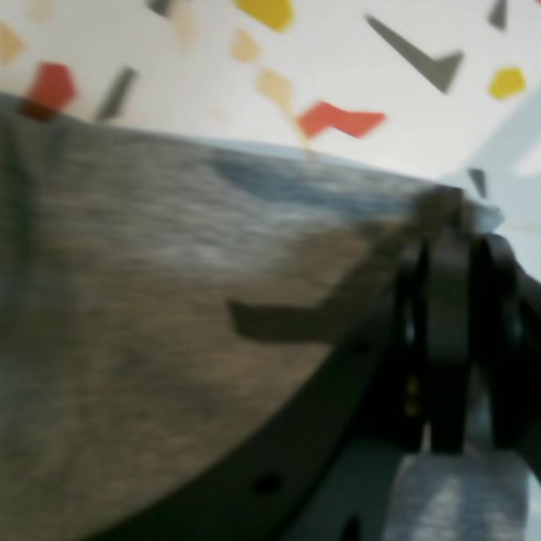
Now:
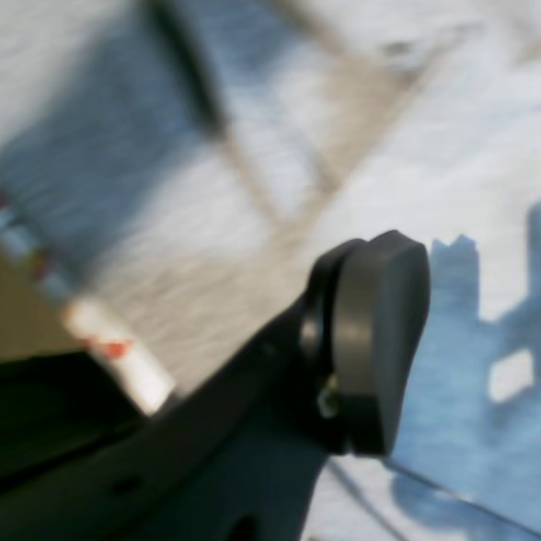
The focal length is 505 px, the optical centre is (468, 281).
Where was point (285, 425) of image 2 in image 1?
on the gripper
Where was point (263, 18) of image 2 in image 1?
out of view
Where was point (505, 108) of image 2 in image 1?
out of view
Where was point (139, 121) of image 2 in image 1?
out of view
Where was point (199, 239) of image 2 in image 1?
out of view
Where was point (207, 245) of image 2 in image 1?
out of view
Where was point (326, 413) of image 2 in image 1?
on the gripper
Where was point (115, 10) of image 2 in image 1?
out of view
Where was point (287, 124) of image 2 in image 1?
out of view
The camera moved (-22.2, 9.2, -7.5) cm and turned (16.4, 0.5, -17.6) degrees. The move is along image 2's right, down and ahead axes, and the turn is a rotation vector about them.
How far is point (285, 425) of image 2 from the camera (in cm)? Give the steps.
Same point in image 1: it moves with the camera, so can't triangulate
Depth by eye ≈ 7.7 cm
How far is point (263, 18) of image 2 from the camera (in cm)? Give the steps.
Same point in image 1: out of view, so can't triangulate
Depth by eye ≈ 19.4 cm
